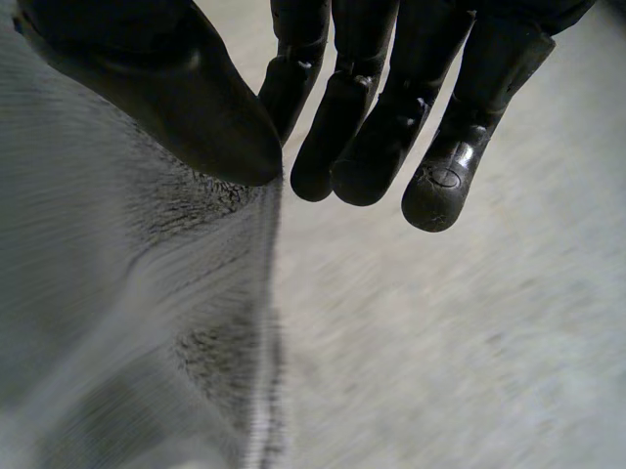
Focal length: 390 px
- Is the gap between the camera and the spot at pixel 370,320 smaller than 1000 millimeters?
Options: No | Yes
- Yes
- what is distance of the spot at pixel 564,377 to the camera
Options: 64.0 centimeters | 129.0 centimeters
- 64.0 centimeters
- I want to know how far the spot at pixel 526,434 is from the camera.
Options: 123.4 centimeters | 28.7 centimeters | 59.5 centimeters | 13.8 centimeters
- 59.5 centimeters
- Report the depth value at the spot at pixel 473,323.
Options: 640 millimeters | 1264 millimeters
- 640 millimeters
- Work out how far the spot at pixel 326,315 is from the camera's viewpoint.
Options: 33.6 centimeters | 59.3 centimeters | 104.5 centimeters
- 59.3 centimeters
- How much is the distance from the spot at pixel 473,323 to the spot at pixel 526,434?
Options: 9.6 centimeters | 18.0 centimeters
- 18.0 centimeters
